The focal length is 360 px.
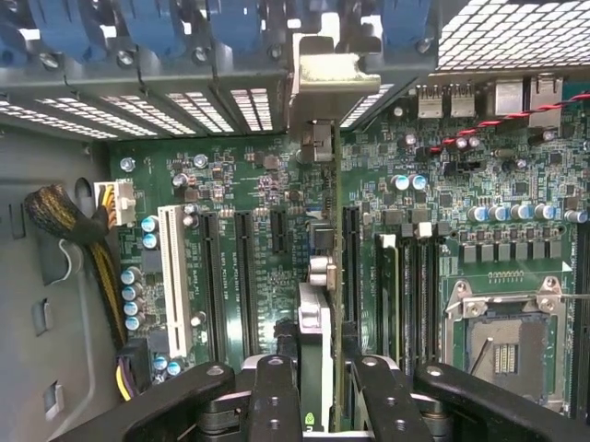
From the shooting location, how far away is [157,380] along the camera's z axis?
0.214 m

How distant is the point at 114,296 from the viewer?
205 millimetres

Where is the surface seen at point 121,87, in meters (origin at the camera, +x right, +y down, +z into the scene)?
(-0.050, -0.040, 0.104)

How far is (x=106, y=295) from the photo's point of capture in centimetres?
20.3

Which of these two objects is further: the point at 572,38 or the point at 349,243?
the point at 349,243

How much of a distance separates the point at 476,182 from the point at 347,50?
0.488ft

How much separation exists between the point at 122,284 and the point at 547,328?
0.259 meters

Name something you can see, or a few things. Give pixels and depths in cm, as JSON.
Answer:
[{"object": "green motherboard", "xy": [230, 184], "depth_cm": 21.0}]

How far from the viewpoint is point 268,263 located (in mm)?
215

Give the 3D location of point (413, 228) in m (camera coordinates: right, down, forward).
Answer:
(0.067, 0.002, 0.202)

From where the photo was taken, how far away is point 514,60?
0.161 meters

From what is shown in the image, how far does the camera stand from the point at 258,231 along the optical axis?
0.213 metres

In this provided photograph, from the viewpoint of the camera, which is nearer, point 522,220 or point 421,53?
point 421,53

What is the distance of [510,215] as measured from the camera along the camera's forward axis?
216mm

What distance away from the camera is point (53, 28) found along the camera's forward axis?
0.085 metres

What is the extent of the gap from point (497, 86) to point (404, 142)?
53 millimetres

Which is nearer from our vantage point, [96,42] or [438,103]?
[96,42]

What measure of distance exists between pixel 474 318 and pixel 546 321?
0.149ft
